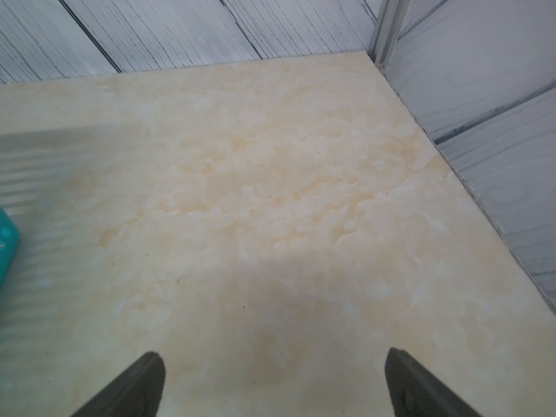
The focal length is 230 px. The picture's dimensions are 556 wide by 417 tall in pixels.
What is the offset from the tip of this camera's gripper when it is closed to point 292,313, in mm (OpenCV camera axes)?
(11, 19, 81)

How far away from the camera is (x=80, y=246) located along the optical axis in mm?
200

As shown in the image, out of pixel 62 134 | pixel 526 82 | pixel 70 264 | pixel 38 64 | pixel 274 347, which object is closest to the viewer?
pixel 274 347

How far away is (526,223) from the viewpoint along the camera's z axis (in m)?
0.23

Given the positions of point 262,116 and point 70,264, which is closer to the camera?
point 70,264

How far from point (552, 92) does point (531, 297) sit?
0.575 feet

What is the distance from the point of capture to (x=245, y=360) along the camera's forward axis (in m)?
0.16

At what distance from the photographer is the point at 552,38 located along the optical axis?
217 mm

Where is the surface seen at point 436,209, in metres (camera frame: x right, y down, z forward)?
(0.152, 0.001, 0.226)

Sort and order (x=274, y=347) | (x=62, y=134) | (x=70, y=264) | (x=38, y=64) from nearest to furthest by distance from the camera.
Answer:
(x=274, y=347) < (x=70, y=264) < (x=62, y=134) < (x=38, y=64)

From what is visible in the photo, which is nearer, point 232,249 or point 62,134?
point 232,249

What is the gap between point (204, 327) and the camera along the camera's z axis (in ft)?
0.55

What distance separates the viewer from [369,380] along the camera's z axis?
0.15 m

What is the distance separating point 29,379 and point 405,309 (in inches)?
10.56

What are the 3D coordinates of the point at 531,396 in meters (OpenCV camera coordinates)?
(0.166, 0.114, 0.148)

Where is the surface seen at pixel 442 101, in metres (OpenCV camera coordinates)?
(0.215, -0.129, 0.313)

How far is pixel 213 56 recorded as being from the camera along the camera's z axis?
38.8 centimetres

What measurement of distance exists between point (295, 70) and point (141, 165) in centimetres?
24.8

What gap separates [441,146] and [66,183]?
436 mm

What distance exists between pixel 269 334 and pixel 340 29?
1.412 ft

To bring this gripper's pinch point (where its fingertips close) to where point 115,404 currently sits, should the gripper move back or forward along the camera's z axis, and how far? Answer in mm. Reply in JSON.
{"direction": "back", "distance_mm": 30}

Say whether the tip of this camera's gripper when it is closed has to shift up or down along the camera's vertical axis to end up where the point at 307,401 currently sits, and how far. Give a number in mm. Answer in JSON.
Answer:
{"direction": "down", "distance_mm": 61}

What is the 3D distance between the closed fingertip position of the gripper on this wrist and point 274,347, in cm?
7.8

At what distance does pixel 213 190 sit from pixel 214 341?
0.13 metres

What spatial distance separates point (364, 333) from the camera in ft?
0.55

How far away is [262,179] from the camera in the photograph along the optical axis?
243mm

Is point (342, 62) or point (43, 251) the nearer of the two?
point (43, 251)
